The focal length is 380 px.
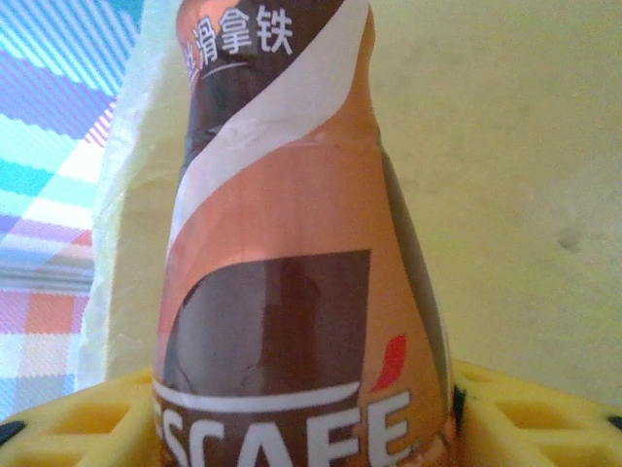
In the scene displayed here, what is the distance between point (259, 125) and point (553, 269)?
302mm

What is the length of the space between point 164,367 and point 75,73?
308mm

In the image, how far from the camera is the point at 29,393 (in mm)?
776

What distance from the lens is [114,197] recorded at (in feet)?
0.401

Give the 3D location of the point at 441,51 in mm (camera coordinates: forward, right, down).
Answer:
(156, 56, -76)

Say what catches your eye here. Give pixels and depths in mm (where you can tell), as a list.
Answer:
- coffee bottle (292,293): 58 mm
- pale yellow bag (515,175)

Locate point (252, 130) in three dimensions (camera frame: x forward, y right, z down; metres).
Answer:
(0.066, -0.009, -0.018)

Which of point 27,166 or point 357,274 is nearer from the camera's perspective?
point 357,274

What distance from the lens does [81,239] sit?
648 millimetres

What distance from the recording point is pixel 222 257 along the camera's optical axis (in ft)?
0.201

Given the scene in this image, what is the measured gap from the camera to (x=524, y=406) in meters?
0.069

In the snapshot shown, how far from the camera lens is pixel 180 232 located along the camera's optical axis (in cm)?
6.7

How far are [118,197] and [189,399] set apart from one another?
0.085 metres

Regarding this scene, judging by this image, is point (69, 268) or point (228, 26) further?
point (69, 268)

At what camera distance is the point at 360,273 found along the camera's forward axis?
61mm

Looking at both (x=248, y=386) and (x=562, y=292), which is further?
(x=562, y=292)

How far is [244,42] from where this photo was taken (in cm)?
7.0

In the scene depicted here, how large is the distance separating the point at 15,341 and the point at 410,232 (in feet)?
3.183
